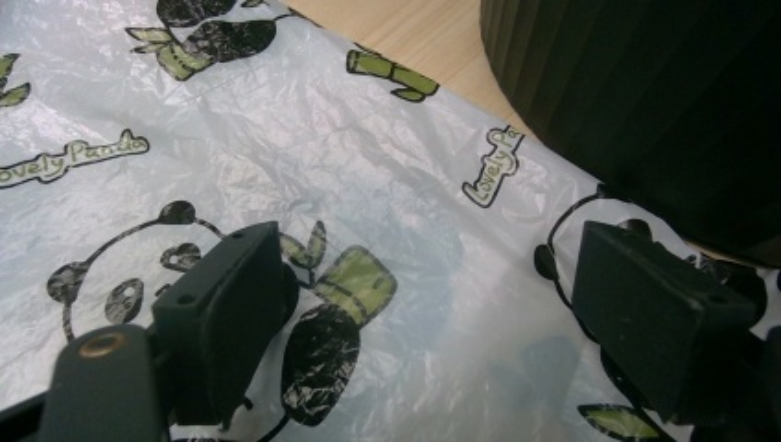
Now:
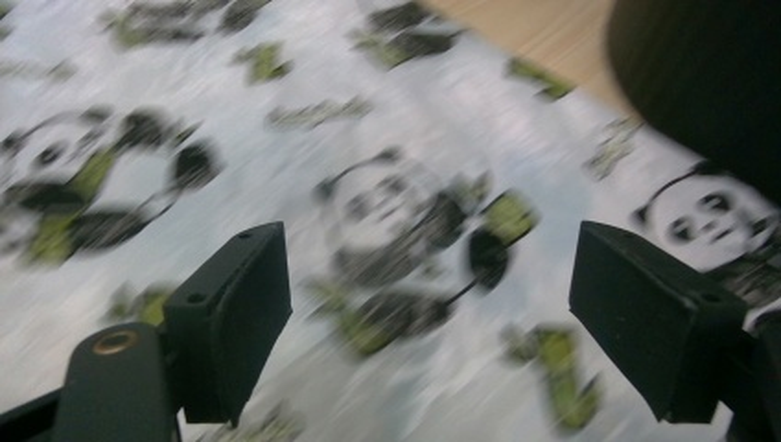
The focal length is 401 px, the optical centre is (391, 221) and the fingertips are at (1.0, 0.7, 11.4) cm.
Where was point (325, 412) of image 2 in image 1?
out of view
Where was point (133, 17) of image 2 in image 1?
out of view
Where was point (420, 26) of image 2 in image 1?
[231, 11]
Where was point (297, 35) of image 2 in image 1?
[44, 42]
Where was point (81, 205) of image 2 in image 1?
out of view
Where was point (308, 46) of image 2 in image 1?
[60, 56]
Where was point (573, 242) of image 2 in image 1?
[450, 305]
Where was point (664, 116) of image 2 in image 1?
[548, 125]
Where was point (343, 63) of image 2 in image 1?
[109, 78]
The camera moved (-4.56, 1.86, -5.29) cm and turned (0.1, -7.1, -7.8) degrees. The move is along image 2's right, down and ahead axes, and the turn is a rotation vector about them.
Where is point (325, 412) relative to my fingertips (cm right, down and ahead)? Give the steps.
Same point in image 1: out of view, so can't triangulate
Depth by eye: about 12.5 cm
Right of the camera = (x - centre x) * depth / focal length = (325 - 391) * 12.5 / 401 = -2.1 cm
Down from the camera = (y - centre y) * depth / focal length = (412 - 221) * 12.5 / 401 = 6.0 cm
From the fingertips = (right, down, depth) - fingertips = (-2.1, 6.0, 12.5) - (1.0, 0.7, 11.4) = (-3.1, 5.3, 1.1) cm
Is that point where the fingertips would close? no
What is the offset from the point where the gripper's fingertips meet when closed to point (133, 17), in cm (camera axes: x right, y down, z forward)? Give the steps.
Same point in image 1: out of view, so can't triangulate
Depth by eye: about 20.8 cm
Right of the camera: about -13.5 cm
Down from the camera: about -10.7 cm
From the fingertips = (right, down, depth) - fingertips = (-13.5, -10.7, 20.8) - (1.0, 0.7, 11.4) = (-14.5, -11.4, 9.4) cm
Is that point where the fingertips would close? no
